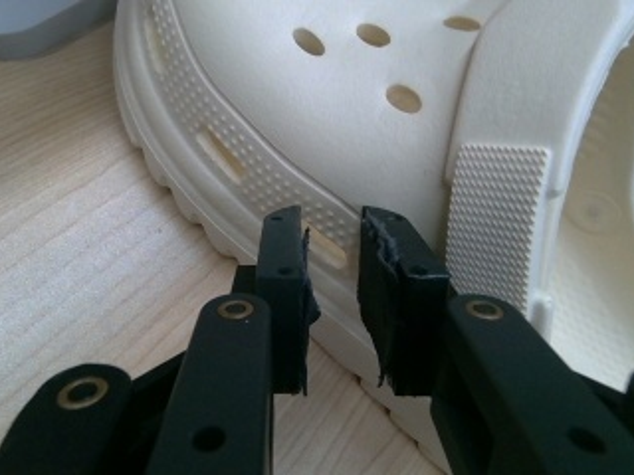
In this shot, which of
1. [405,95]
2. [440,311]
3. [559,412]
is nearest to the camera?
[559,412]

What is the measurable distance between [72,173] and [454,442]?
0.131 metres

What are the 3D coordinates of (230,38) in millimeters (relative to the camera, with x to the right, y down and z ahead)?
(-21, -49, 104)

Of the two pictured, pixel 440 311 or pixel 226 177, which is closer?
pixel 440 311

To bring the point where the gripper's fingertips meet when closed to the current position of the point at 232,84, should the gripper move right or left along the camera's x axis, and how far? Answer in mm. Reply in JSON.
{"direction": "left", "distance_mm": 23}

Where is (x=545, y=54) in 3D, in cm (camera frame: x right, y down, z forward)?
(4.4, -3.5, 8.6)

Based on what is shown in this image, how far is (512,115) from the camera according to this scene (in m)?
0.085

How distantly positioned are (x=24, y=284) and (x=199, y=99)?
74mm

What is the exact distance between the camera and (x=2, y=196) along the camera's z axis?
123mm

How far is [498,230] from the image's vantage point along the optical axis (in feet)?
0.286

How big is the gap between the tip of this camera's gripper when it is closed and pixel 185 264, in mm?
54

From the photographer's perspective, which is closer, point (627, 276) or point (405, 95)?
point (405, 95)

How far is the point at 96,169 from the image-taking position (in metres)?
0.137

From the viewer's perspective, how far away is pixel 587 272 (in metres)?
0.161

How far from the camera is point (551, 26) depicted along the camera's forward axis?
88mm

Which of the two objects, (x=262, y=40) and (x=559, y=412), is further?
(x=262, y=40)

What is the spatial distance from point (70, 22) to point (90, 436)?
14.5 cm

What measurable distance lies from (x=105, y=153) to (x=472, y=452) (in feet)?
0.440

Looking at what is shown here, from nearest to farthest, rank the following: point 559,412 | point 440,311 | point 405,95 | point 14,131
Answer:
point 559,412, point 440,311, point 405,95, point 14,131

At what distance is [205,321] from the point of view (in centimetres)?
6.6

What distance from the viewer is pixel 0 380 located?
11.0 centimetres

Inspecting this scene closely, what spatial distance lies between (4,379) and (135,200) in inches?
2.48

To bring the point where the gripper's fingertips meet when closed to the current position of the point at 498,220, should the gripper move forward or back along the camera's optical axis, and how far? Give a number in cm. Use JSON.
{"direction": "back", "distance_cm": 2.5}

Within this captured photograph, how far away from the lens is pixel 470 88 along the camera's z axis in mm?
90

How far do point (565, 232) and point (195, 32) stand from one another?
5.56 inches

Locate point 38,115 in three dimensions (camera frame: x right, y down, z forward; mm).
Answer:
(-91, -40, 134)

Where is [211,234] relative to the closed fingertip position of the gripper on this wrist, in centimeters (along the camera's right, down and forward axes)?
(-3.7, -0.3, 2.5)
